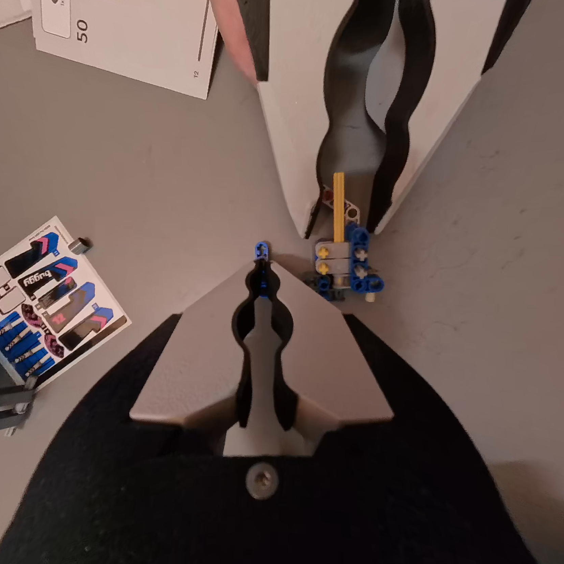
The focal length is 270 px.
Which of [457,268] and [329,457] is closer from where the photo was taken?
[329,457]

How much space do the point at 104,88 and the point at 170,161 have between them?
0.06 m

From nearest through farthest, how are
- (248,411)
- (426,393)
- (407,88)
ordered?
(426,393) → (407,88) → (248,411)

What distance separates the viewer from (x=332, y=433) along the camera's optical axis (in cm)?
6.0

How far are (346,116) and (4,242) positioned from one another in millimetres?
216

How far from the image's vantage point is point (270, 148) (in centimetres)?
16.1

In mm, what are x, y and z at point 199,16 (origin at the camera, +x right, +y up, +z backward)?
(-44, 139, -148)

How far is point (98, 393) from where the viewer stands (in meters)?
0.07

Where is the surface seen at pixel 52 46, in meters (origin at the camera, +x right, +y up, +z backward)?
(-0.133, 0.135, -0.155)

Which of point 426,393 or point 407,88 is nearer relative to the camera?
point 426,393

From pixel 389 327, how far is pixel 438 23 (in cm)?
12.9

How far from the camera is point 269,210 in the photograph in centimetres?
16.1

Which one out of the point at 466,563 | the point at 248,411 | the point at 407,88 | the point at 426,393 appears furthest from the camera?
the point at 248,411

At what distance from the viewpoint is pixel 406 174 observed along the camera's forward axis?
0.11 m

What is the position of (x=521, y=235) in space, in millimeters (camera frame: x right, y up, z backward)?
(133, 25, -164)

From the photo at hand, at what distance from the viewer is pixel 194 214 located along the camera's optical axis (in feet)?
0.53

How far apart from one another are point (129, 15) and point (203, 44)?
0.04 m

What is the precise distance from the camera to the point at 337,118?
0.16 meters

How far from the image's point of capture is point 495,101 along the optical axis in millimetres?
162

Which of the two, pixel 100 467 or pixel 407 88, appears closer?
pixel 100 467

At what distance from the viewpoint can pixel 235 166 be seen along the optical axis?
16.0cm

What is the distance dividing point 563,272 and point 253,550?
209 mm
